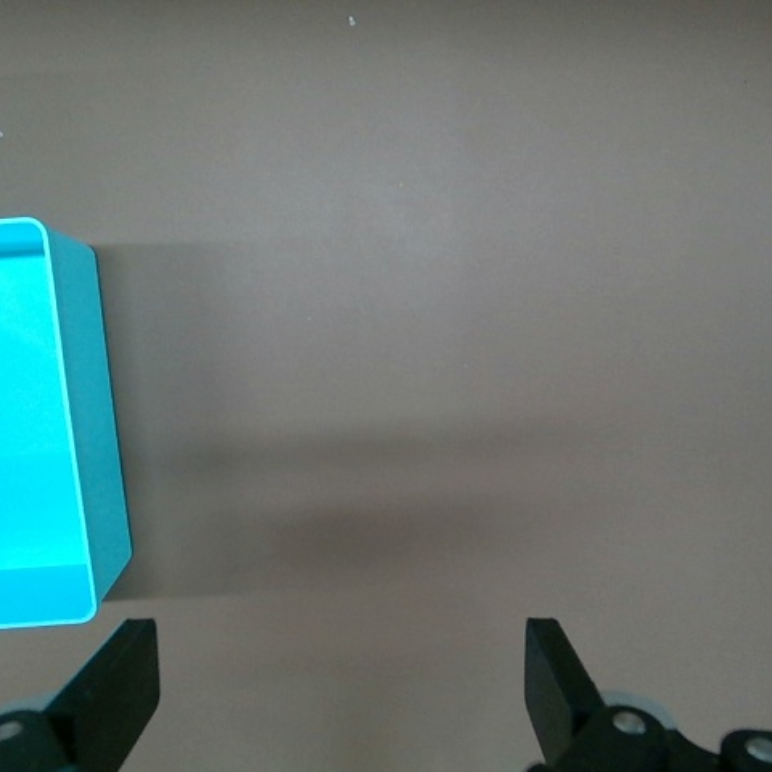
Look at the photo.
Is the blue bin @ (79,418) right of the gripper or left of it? left
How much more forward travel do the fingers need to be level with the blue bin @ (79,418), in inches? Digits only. 12.8
